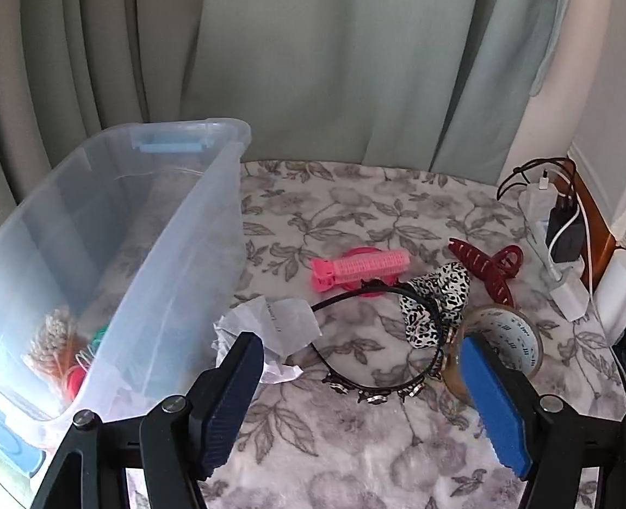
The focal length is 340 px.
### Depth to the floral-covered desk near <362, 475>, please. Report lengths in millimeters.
224 mm.

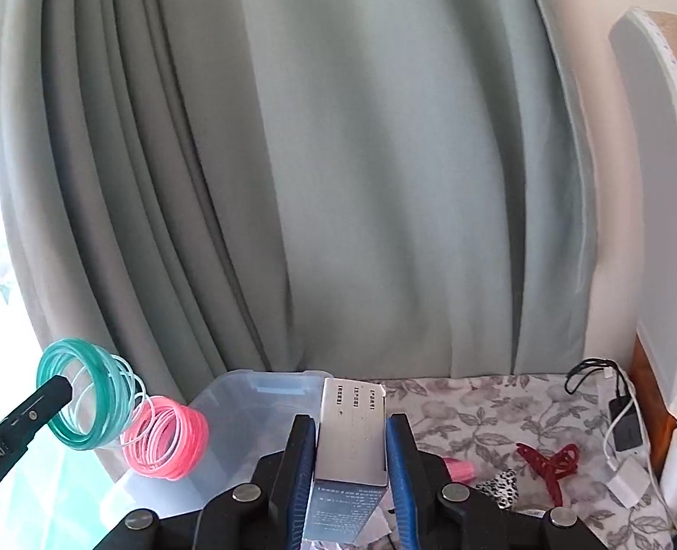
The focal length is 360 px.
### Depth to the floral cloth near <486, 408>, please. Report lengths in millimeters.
515 mm.

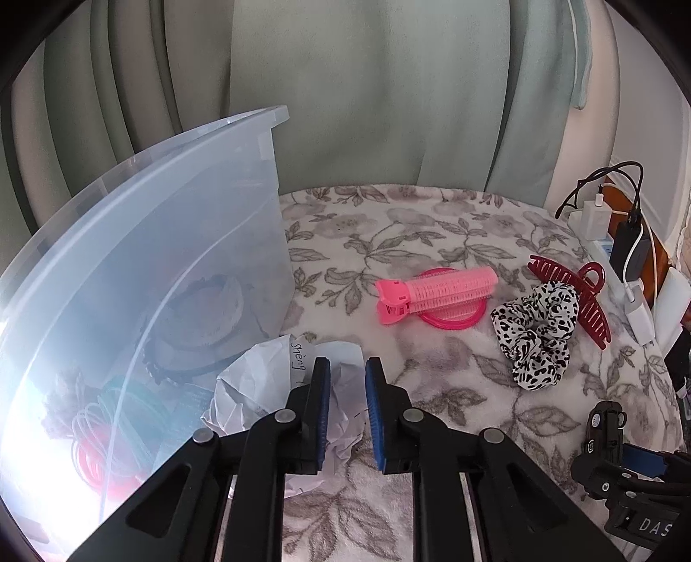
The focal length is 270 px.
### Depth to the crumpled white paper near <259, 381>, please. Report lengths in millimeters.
106 mm.

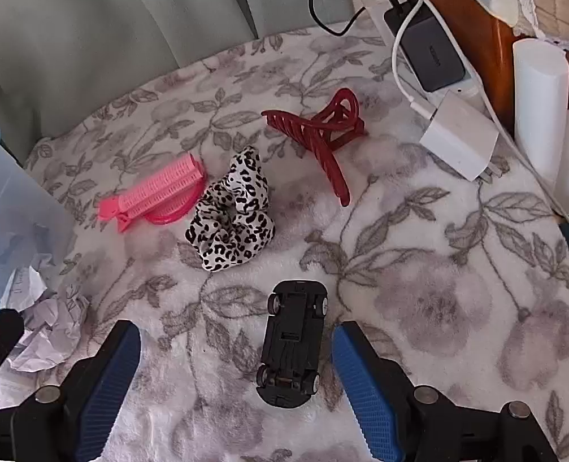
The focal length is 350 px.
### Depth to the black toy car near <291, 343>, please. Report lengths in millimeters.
191 mm.

